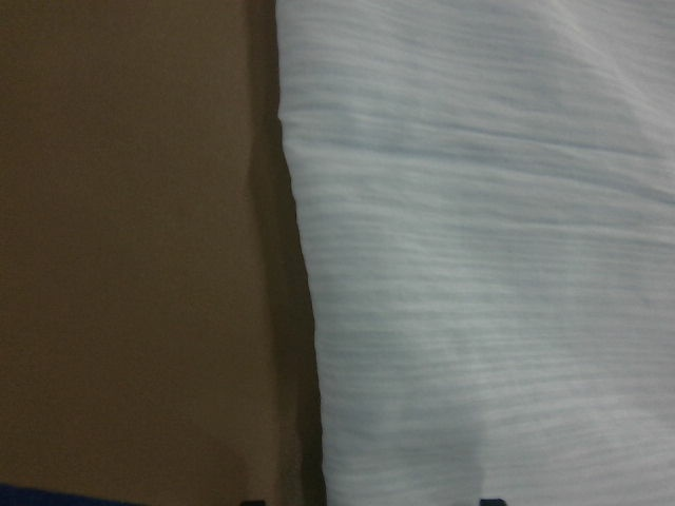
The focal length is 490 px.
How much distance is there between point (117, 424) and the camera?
0.138 metres

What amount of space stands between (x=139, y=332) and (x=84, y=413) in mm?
26

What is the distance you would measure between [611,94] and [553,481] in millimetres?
135

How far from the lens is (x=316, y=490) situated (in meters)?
0.154

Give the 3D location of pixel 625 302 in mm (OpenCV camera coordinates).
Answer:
(105, 17, 179)

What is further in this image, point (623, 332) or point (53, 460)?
point (623, 332)

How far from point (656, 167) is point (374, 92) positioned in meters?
0.113

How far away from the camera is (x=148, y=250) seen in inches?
5.51

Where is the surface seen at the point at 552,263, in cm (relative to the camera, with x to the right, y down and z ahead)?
(7.4, 0.2, 17.0)

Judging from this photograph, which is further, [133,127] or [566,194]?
[566,194]

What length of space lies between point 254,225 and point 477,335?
0.256 ft

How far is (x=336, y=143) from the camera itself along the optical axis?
0.144 metres

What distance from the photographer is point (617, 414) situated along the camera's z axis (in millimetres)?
173

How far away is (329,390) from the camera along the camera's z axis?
14.8 cm

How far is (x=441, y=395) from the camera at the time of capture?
14.6cm

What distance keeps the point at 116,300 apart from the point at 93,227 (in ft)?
0.070

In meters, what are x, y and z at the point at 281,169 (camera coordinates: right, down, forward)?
(-0.017, -0.027, 0.150)

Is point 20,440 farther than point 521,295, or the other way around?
point 521,295

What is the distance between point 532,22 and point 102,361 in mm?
171

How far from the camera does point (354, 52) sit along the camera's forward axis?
0.474 ft

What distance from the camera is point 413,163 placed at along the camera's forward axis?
0.151m
